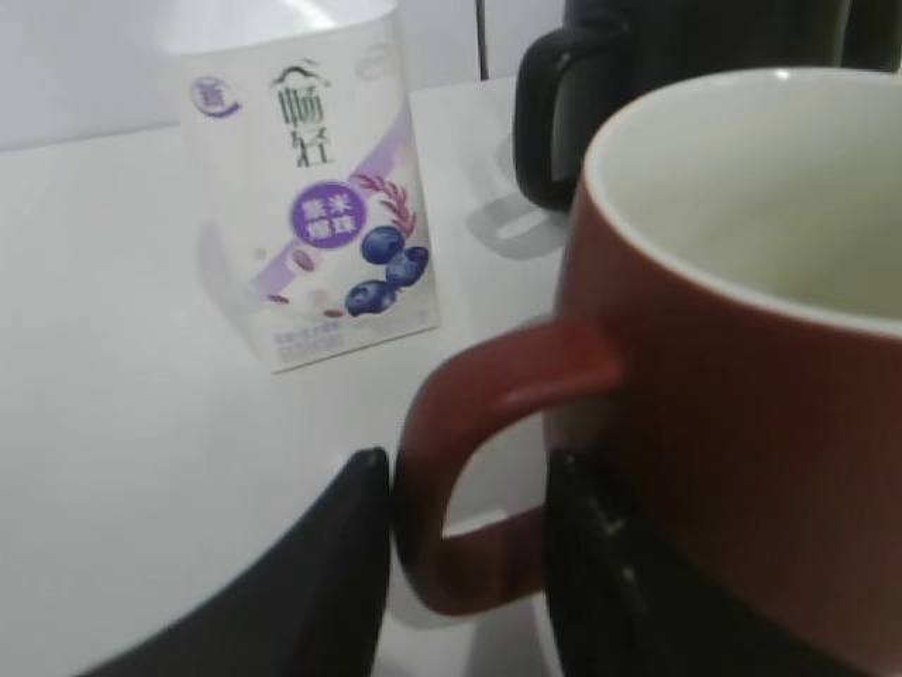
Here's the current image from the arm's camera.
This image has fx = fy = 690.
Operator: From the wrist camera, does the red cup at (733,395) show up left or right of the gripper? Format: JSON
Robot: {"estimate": "right"}
